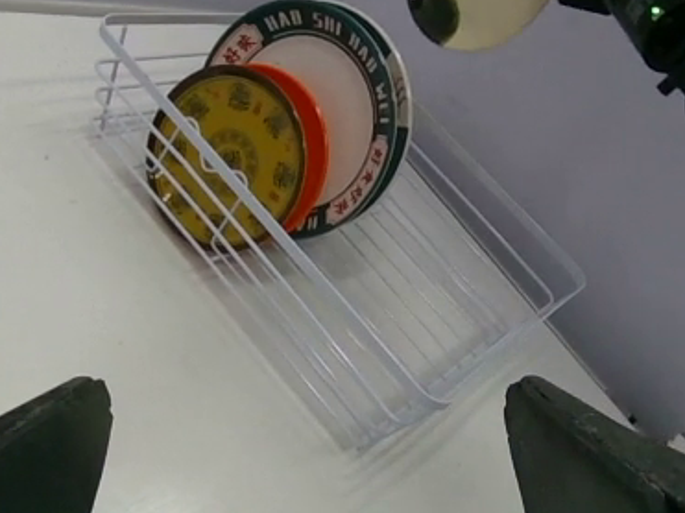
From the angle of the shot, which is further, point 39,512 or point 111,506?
point 111,506

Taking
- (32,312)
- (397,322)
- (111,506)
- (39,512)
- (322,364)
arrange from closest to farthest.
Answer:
(39,512)
(111,506)
(32,312)
(322,364)
(397,322)

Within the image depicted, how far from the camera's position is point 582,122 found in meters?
0.838

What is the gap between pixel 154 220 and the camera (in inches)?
24.20

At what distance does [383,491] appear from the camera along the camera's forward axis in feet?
1.796

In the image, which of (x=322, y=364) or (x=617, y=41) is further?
(x=617, y=41)

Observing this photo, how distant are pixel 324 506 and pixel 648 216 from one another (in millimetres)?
514

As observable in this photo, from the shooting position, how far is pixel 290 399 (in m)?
0.562

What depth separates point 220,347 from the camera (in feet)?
1.837

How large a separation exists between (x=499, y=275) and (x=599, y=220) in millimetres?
132

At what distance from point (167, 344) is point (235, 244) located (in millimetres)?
103

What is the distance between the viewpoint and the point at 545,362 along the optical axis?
2.559 ft

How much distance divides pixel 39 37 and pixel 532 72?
54.1 cm

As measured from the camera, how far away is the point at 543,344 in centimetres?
80.3

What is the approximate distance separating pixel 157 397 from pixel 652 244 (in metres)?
0.580

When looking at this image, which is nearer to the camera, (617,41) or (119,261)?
(119,261)

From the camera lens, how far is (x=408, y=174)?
893mm

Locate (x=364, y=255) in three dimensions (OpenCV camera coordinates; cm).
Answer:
(2.2, 0.0, 73.7)

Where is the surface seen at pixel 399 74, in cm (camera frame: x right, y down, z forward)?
(4.5, -14.4, 58.4)

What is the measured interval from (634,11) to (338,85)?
23.2 centimetres

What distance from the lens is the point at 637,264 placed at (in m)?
0.824

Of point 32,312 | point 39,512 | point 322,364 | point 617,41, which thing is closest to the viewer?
point 39,512

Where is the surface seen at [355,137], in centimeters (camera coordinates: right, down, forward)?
(1.0, -9.7, 59.9)
